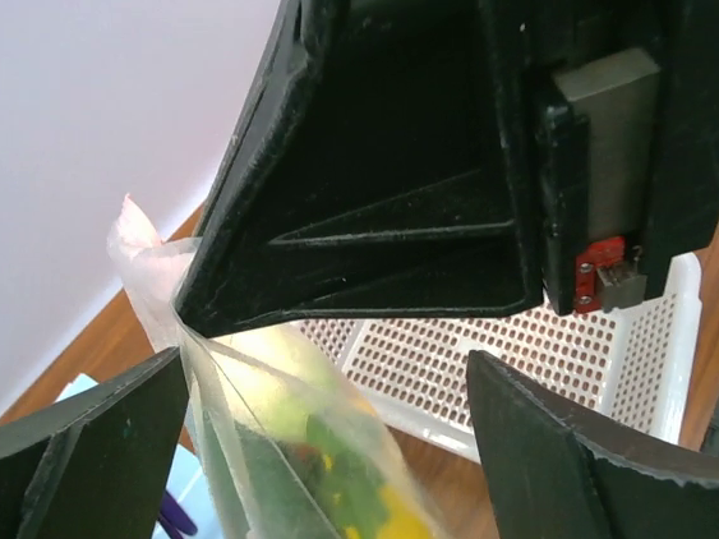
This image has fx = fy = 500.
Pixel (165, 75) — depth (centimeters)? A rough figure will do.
66 cm.
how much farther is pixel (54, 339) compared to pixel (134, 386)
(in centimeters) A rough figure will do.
56 cm.
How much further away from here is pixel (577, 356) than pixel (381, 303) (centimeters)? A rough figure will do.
41 cm.
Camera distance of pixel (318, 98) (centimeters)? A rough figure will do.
8 cm.
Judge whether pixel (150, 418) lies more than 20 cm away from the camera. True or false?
False.
